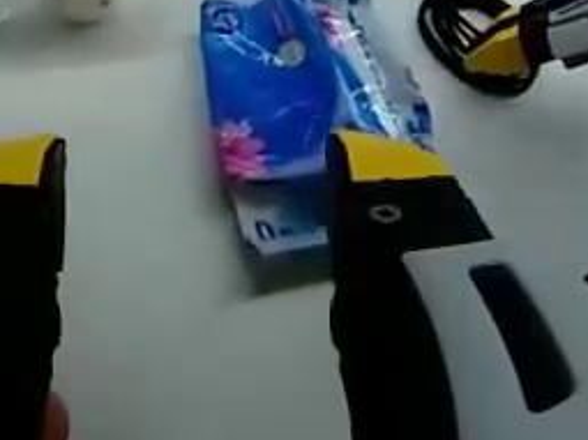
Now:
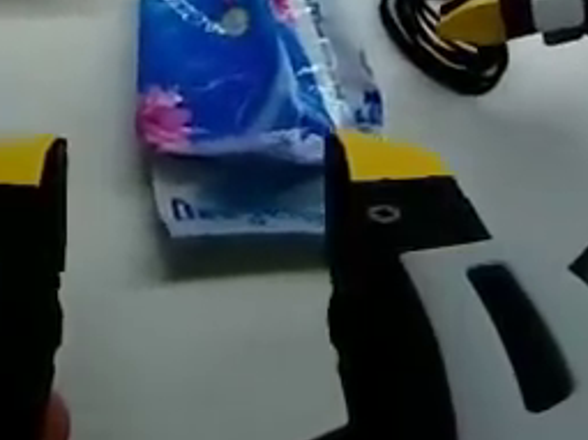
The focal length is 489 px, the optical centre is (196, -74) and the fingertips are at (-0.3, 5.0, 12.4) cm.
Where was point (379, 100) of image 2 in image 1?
[427, 111]
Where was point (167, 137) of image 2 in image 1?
[246, 165]
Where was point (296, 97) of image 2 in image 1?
[357, 118]
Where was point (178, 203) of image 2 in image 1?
[261, 225]
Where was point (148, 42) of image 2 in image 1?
[215, 79]
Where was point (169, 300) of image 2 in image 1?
[250, 313]
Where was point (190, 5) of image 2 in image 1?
[250, 41]
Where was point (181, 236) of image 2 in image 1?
[268, 254]
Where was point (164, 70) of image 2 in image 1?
[234, 104]
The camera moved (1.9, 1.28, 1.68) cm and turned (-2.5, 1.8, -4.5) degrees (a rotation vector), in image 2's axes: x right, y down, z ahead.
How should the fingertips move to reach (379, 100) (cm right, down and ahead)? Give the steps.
Match in image 1: (427, 111)
Lens distortion: too large to triangulate
Depth ≈ 24.9 cm
Right of the camera ≈ 10.3 cm
Down from the camera ≈ 9.8 cm
Offset = (right, down, depth) − fingertips = (10.3, 9.8, 24.9) − (-0.3, 5.0, 12.4) = (10.6, 4.8, 12.5) cm
Between the fingers? no
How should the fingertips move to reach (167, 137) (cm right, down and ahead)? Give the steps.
Match in image 1: (246, 165)
Lens distortion: too large to triangulate
Depth ≈ 18.9 cm
Right of the camera ≈ -1.2 cm
Down from the camera ≈ 8.7 cm
Offset = (right, down, depth) − fingertips = (-1.2, 8.7, 18.9) − (-0.3, 5.0, 12.4) = (-0.9, 3.7, 6.5) cm
Between the fingers? no
